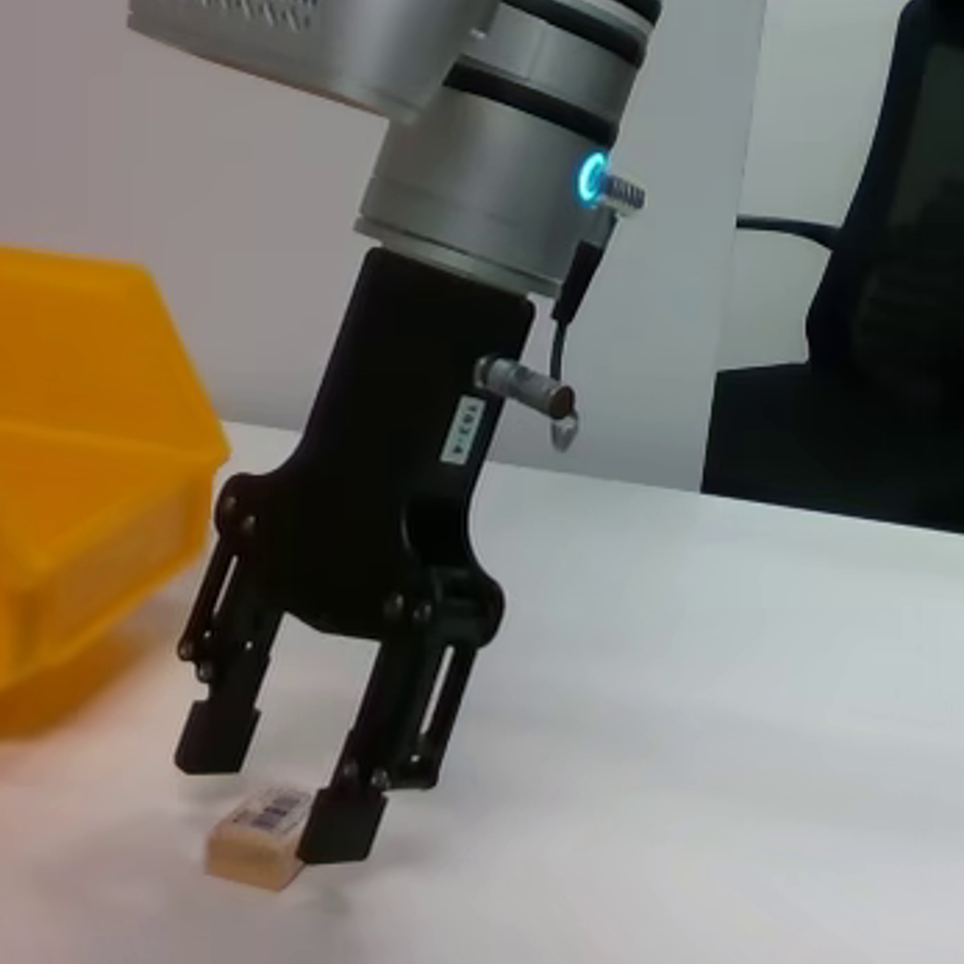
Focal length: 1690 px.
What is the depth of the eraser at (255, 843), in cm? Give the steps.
True span ≈ 2.4 cm
Edges: (249, 884), (265, 791)
Span in pixels = √((265 − 249)² + (884 − 791)²) = 94 px
Depth = focal length × true span / span in pixels = 1690 × 2.4 / 94 = 43.1 cm
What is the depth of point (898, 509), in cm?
192.1
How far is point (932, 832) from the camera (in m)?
0.503
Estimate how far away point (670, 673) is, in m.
0.591
